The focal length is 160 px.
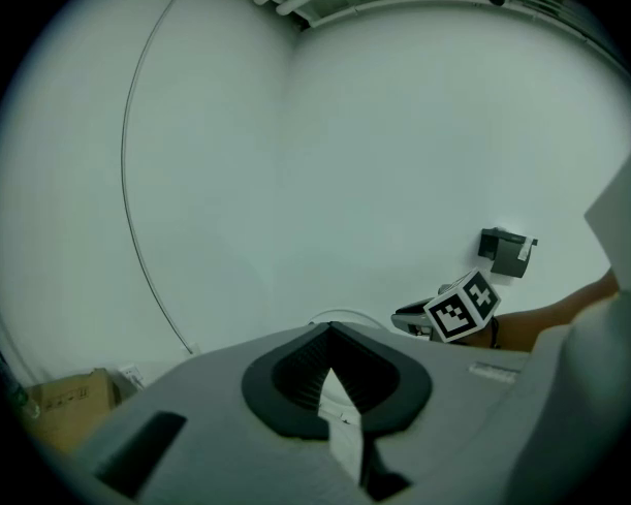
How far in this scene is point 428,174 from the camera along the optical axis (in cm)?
45.5

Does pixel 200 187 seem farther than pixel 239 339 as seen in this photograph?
No

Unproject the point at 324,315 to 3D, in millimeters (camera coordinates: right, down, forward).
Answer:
(28, 196, 465)

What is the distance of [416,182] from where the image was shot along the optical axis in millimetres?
485

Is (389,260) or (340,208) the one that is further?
(340,208)

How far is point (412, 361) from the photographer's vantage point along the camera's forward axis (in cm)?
5.2

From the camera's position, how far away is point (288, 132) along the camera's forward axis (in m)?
0.773

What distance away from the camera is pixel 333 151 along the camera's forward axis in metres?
0.651

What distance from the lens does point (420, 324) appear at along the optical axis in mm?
221

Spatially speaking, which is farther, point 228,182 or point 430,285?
point 228,182

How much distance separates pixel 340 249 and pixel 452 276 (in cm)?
48.1

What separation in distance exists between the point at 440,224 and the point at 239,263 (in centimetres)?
93.6

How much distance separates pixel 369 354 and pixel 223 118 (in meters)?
0.948

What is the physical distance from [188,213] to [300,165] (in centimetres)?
58.3

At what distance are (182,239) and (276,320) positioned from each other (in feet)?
2.666

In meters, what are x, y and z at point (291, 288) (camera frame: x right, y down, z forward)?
(-0.145, 0.221, 0.934)

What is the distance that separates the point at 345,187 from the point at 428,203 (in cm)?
34.7

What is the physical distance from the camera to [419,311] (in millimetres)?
282

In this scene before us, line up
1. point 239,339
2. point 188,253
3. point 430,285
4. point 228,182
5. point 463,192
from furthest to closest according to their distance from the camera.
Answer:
point 239,339 → point 228,182 → point 188,253 → point 430,285 → point 463,192

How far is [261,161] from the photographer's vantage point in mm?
777

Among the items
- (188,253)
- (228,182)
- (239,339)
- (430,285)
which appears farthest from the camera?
(239,339)

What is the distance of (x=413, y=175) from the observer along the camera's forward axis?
48.6 centimetres

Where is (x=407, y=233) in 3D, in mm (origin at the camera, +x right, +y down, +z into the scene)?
(352, -71, 540)
